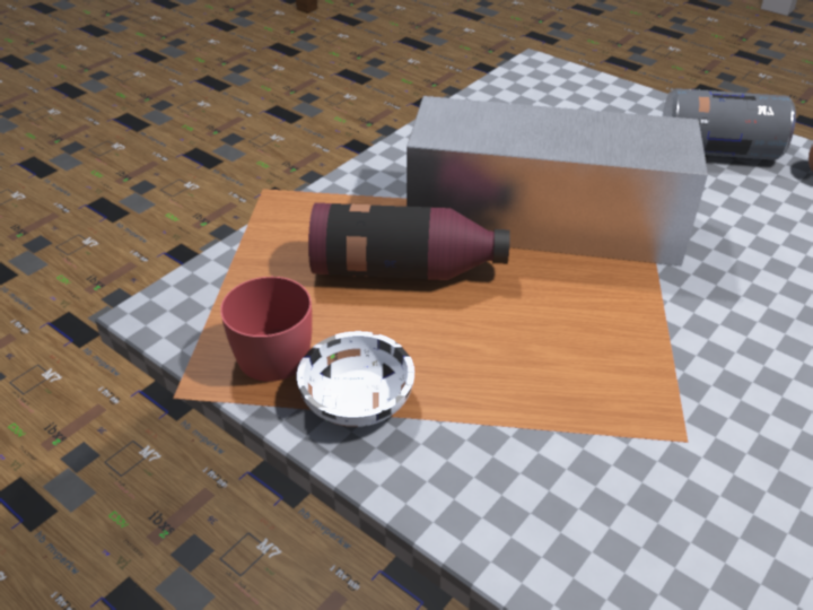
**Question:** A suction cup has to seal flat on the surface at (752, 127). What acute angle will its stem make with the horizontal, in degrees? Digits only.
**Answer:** 27

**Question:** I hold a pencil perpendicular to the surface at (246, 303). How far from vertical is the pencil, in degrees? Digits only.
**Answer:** 86

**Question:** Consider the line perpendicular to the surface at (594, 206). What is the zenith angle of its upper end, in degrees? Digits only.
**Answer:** 90

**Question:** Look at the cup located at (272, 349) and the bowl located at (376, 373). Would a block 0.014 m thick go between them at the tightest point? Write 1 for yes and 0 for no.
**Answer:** 0

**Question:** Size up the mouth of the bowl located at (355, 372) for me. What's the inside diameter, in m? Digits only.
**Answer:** 0.078

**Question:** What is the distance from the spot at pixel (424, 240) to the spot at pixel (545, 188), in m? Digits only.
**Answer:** 0.120

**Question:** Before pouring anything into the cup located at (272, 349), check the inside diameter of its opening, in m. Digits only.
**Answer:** 0.066

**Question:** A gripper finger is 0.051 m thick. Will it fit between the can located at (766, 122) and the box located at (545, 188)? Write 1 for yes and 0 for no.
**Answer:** 1

